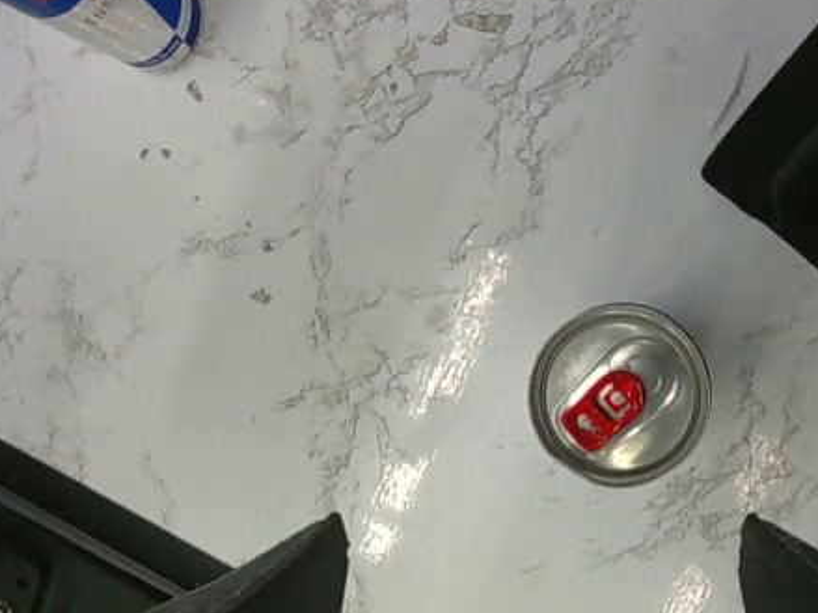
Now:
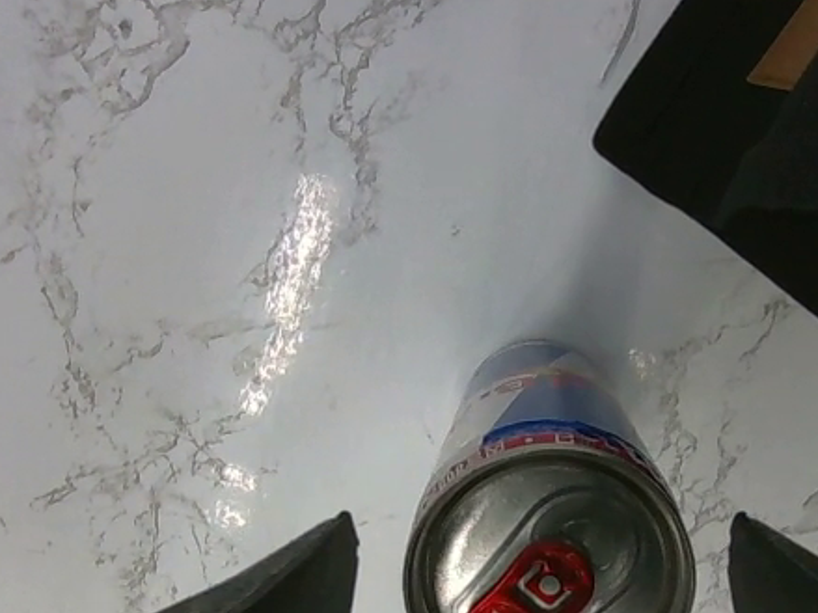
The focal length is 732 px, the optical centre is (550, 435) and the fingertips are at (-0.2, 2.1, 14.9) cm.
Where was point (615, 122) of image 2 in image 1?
[718, 159]
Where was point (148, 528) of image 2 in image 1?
[347, 433]
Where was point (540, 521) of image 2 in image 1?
[619, 356]
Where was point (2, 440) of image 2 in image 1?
[265, 359]
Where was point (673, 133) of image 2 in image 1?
[761, 167]
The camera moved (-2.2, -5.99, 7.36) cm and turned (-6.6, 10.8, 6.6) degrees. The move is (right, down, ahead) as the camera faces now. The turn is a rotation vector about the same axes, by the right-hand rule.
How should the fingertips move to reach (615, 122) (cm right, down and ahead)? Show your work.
In image 1: (718, 159)
Lens distortion: small
Corrected for the turn = (718, 159) rotated by (6.6, -10.8, -6.6) degrees = (544, 55)
Shift in x = 544 - 615 = -71 px
Pixels from centre = 544 - 550 = -6 px
Depth = (focal length * move right - pixels from centre * move ahead) / shift = (732 * (-2.2) - (-6) * 7.36) / (-71) = (-1610.4 - (-44.16)) / (-71) = -1566.24 / (-71) = 22.1 cm
Right of the camera = (x - centre x) * depth / focal length = (615 - 550) * 22.1 / 732 = 2.0 cm
Down from the camera = (y - centre y) * depth / focal length = (122 - 435) * 22.1 / 732 = -9.4 cm
Offset = (right, down, depth) - fingertips = (2.0, -9.4, 22.1) - (-0.2, 2.1, 14.9) = (2.2, -11.5, 7.2) cm
Between the fingers? no
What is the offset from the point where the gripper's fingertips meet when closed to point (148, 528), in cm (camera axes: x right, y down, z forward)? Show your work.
In image 1: (347, 433)
Lens distortion: small
Corrected for the turn = (347, 433) rotated by (6.6, -10.8, -6.6) degrees = (183, 379)
Shift in y = 379 - 528 = -149 px
Pixels from centre = 379 - 435 = -56 px
Depth = (focal length * move down - pixels from centre * move ahead) / shift = (732 * (-5.99) - (-56) * 7.36) / (-149) = (-4384.68 - (-412.16)) / (-149) = -3972.52 / (-149) = 26.7 cm
Right of the camera ≈ -14.9 cm
Down from the camera ≈ 3.4 cm
Offset = (right, down, depth) - fingertips = (-14.9, 3.4, 26.7) - (-0.2, 2.1, 14.9) = (-14.7, 1.3, 11.8) cm
Between the fingers? no
